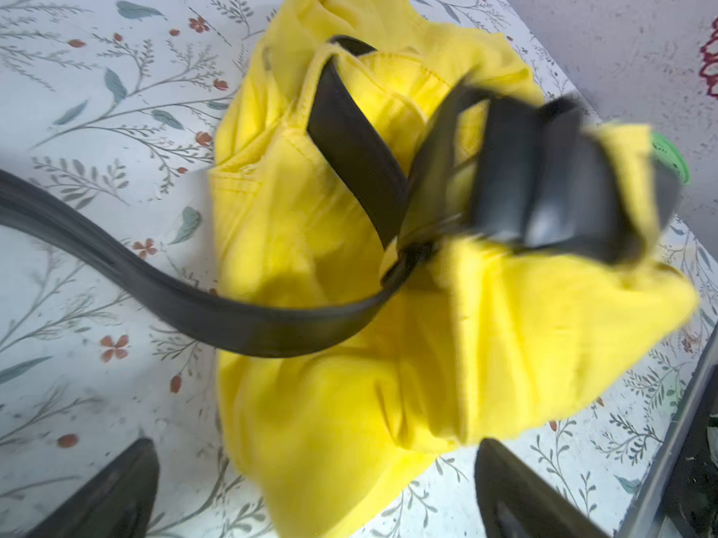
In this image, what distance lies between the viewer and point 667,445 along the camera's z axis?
1.008 feet

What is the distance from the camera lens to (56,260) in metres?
0.156

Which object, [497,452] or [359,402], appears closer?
[497,452]

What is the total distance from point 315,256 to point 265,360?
0.193ft

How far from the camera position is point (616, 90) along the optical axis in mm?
544

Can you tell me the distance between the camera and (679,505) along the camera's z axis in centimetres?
27.4

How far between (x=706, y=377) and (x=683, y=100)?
0.351m

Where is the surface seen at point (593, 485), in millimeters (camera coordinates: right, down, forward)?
(164, 144, 259)

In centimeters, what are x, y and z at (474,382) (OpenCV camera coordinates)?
(3.5, 3.3, 10.8)

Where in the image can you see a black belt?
[155,292]

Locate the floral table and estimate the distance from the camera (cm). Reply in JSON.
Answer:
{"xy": [21, 384], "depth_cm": 13.4}

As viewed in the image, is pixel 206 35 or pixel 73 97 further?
pixel 206 35

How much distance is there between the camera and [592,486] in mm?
259

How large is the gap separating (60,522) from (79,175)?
0.600ft

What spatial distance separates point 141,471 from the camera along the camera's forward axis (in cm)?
8.0

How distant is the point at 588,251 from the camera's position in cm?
10.7

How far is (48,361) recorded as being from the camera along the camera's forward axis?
5.56 inches

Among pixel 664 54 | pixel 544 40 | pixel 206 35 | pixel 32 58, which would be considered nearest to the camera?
pixel 32 58

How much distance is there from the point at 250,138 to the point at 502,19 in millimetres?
459
